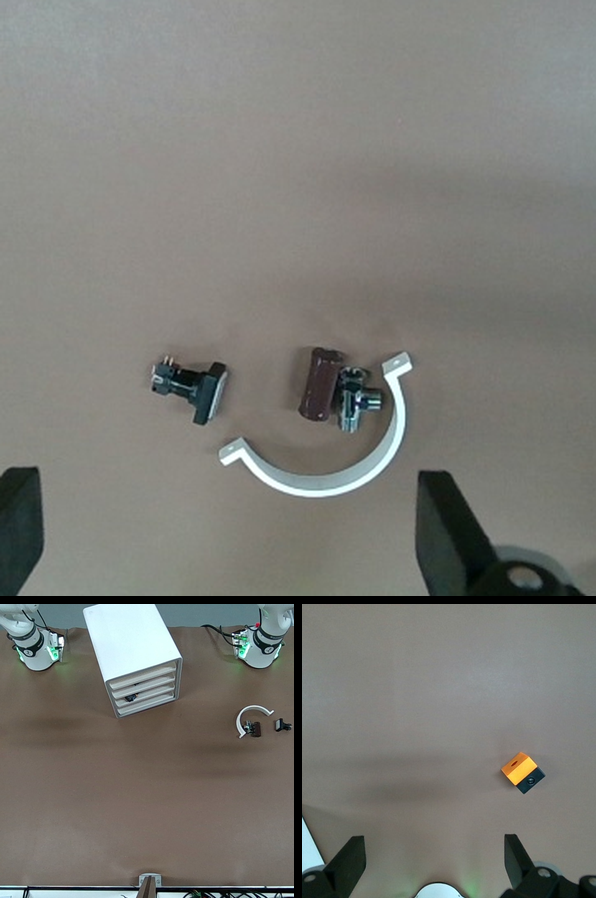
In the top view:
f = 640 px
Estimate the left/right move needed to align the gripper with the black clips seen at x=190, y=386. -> It comes to 61mm to the left.
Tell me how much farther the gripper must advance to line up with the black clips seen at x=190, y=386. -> The black clips seen at x=190, y=386: 405mm.
